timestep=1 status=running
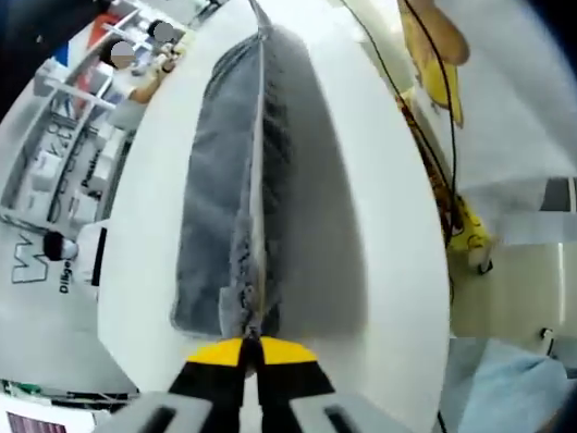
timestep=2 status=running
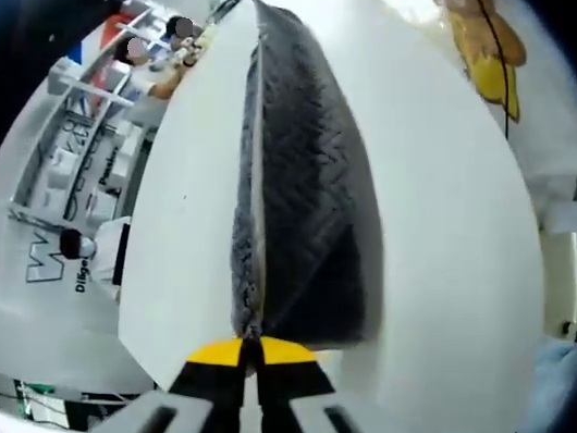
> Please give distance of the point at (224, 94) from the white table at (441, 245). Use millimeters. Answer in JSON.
{"estimate_mm": 633}
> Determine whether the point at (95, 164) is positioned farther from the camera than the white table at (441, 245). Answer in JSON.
{"estimate": true}
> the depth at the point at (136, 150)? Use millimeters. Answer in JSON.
{"estimate_mm": 1918}
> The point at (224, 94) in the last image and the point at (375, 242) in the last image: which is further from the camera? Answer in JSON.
{"estimate": "point at (224, 94) in the last image"}
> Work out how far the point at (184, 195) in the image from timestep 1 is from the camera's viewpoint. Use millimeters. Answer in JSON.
{"estimate_mm": 386}
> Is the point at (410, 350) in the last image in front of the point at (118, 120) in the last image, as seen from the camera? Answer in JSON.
{"estimate": true}
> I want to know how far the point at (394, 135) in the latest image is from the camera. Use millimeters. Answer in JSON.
{"estimate_mm": 229}
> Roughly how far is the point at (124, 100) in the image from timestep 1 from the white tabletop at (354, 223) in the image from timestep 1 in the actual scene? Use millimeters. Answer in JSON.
{"estimate_mm": 2333}
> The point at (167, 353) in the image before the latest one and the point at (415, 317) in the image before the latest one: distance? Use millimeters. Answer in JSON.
{"estimate_mm": 393}
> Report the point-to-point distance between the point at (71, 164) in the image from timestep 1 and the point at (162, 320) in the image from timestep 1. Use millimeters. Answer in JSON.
{"estimate_mm": 2634}
